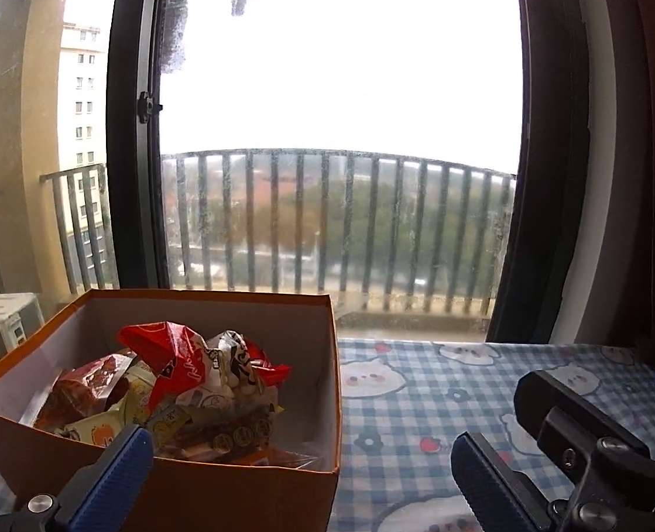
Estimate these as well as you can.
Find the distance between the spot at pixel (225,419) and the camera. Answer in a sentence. The range from the camera to the spot at pixel (225,419) is 24.4 cm.
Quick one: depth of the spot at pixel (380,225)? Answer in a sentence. The spot at pixel (380,225) sits 68.6 cm from the camera.
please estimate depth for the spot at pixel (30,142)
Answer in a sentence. In camera coordinates, the spot at pixel (30,142) has a depth of 164.3 cm.
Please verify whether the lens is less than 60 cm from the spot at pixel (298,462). Yes.
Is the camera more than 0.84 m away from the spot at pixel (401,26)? No.
